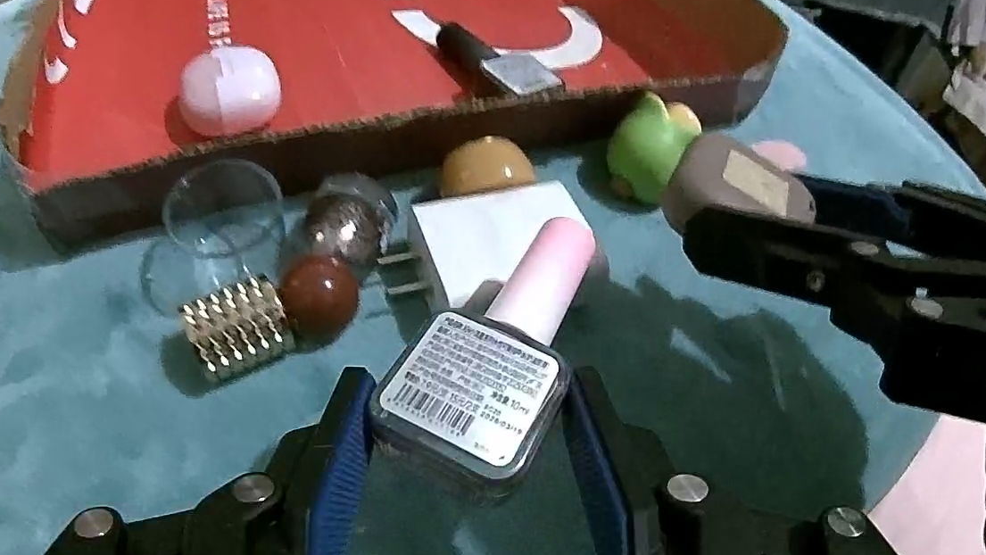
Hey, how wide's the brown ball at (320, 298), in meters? Looks like 0.025 meters.
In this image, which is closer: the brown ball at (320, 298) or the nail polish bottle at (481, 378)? Closer: the nail polish bottle
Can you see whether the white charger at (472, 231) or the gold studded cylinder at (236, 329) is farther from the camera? Probably the white charger.
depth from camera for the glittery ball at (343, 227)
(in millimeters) Its depth is about 175 millimeters.
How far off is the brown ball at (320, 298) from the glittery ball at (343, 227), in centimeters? They're about 2.7 centimeters apart.
